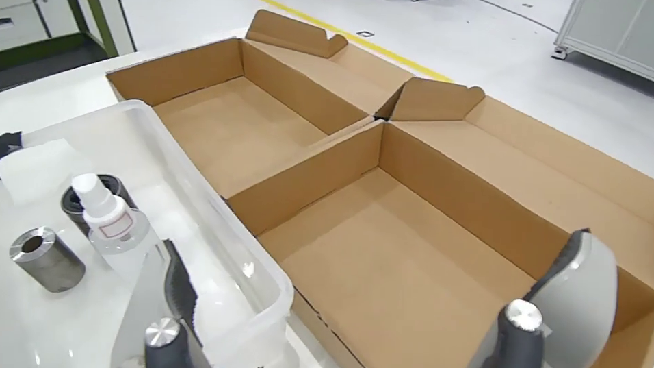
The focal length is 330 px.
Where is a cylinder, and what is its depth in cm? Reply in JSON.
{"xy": [47, 258], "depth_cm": 27.4}
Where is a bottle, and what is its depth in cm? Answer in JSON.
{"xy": [113, 219], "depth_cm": 21.9}
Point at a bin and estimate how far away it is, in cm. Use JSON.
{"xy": [206, 192], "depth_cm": 26.2}
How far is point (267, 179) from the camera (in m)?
0.320
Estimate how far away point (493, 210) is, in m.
0.339
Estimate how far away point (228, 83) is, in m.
0.564
